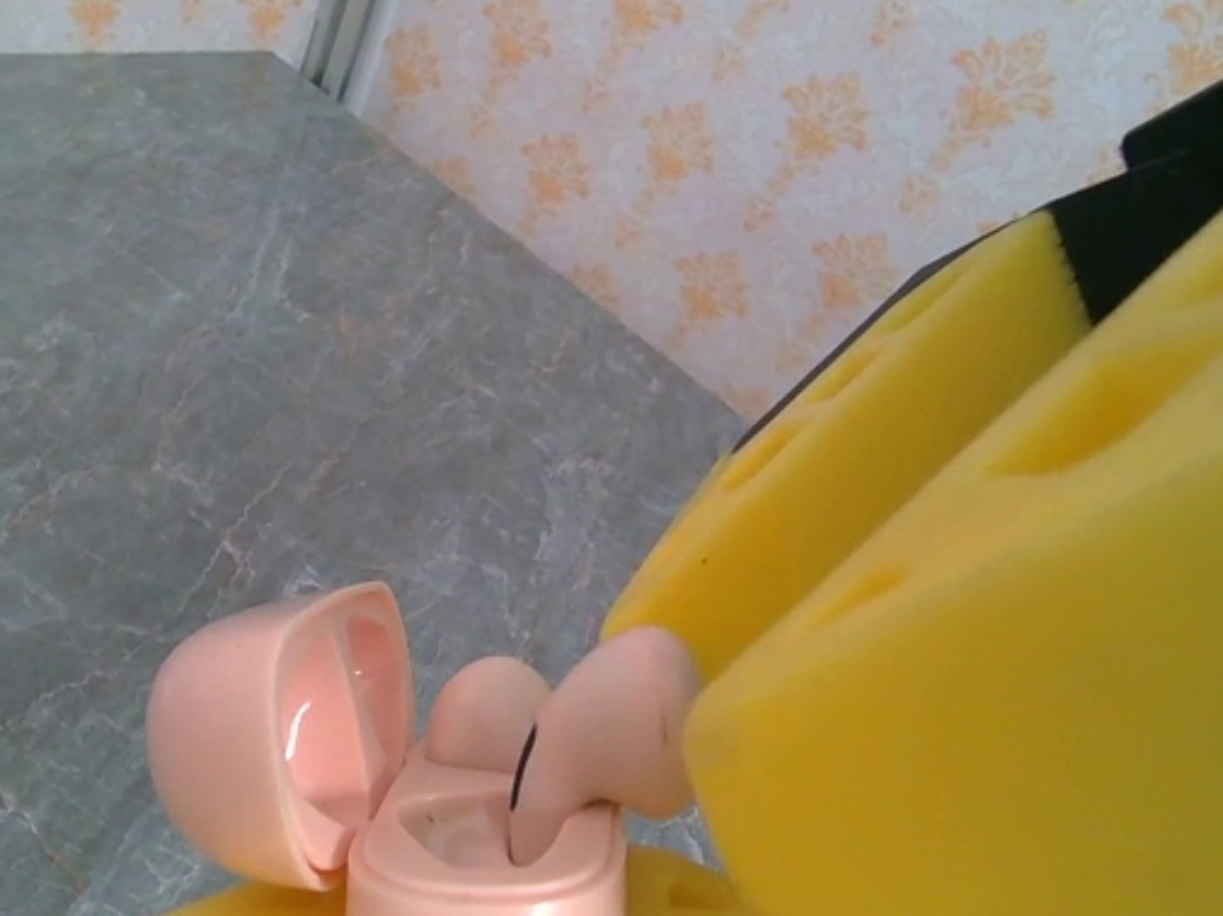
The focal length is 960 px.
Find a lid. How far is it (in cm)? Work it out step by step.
Pixel: (282, 706)
Endpoints: (258, 609), (318, 889)
Apparent span = sqrt((318 - 258)^2 + (889 - 609)^2) = 286 px
Actual span: about 2.1 cm
Depth = focal length * actual span / apparent span = 960 * 2.1 / 286 = 7.0 cm
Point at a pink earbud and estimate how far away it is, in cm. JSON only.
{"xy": [604, 742], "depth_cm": 7.3}
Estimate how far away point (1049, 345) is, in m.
0.09
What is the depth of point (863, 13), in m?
0.53
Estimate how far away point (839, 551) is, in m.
0.09
